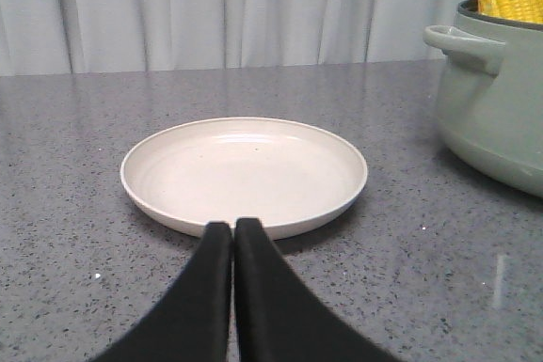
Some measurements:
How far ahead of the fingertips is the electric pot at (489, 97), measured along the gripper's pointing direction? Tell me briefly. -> The electric pot at (489, 97): 24.1cm.
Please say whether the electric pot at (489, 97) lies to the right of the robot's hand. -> Yes.
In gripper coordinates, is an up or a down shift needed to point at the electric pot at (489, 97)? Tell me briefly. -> Move the gripper down.
